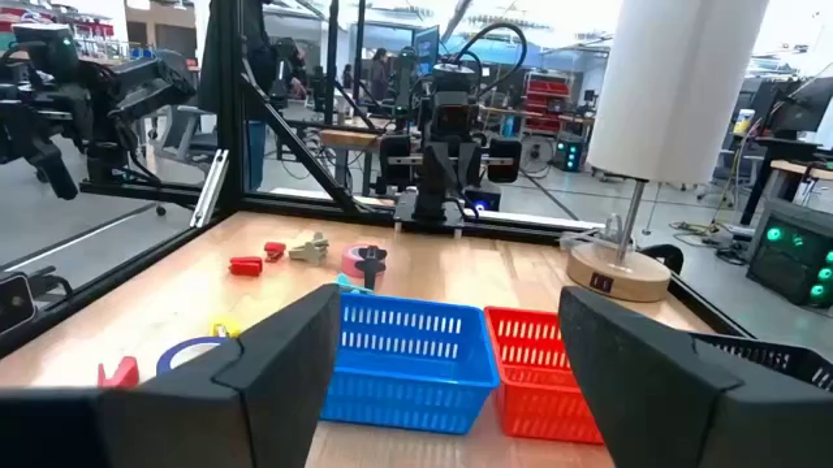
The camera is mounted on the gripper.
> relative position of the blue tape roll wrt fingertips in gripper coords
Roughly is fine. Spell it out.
Left: twenty centimetres / down: fifteen centimetres / forward: eighteen centimetres
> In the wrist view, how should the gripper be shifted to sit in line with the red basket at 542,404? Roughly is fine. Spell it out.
Right: eight centimetres / down: seventeen centimetres
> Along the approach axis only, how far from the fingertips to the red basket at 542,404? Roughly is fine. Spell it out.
Fourteen centimetres
